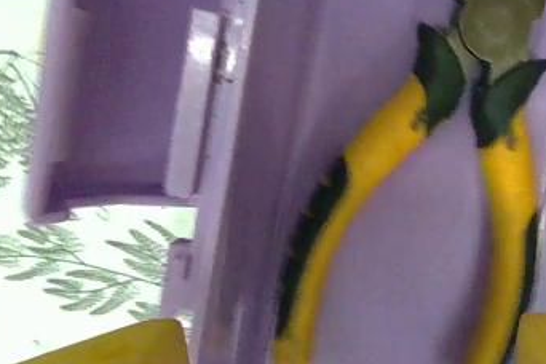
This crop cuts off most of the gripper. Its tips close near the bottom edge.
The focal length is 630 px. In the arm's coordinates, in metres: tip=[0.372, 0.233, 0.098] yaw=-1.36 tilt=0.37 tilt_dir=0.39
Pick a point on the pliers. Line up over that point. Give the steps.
Pliers: at (492, 128)
Where the gripper would land: (368, 215)
Error right in the picture: about 0.032 m
Error up in the picture: about 0.025 m
Picture right, in the arm's axes = (cos(yaw), sin(yaw)) = (cos(-1.36), sin(-1.36)) = (0.209, -0.978)
Picture up, in the arm's axes = (-sin(yaw), cos(yaw)) = (0.978, 0.209)
Move = error right * picture right + error up * picture up = 0.032 * (0.209, -0.978) + 0.025 * (0.978, 0.209) = (0.031, -0.026) m
Goal = tip + move = (0.372, 0.233) + (0.031, -0.026) = (0.403, 0.207) m
Length of the move = sqrt(0.031^2 + (-0.026)^2) = 0.040 m
Already lined up (within 0.02 m)? 0.040 >= 0.02, so no
